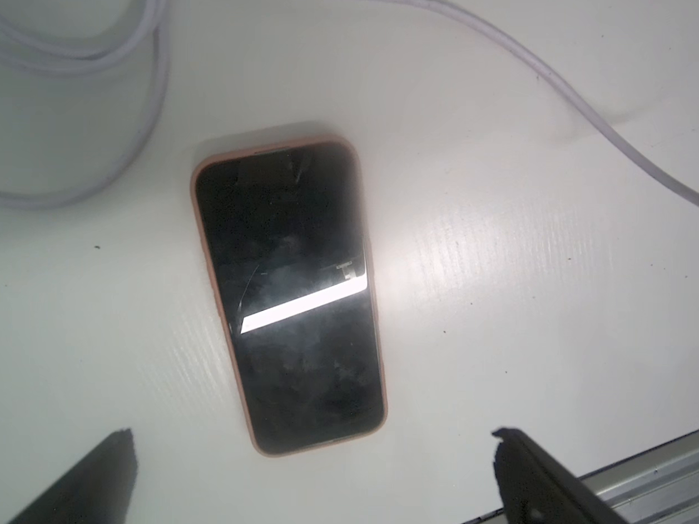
Q1. Tell me how far into the scene pixel <88, 479> sits, measured from the camera. Answer in a sentence.
A1. The camera sees pixel <88, 479> at a depth of 7.4 cm.

Q2. Which of pixel <279, 505> and pixel <606, 431> is at the front, depth-wise? Answer in a sentence.
A2. The nearer to the camera, of pixel <279, 505> and pixel <606, 431>, is pixel <279, 505>.

Q3. Looking at this photo, what's the depth of pixel <70, 107>? Answer in a sentence.
A3. The distance between the lens and pixel <70, 107> is 13.8 cm.

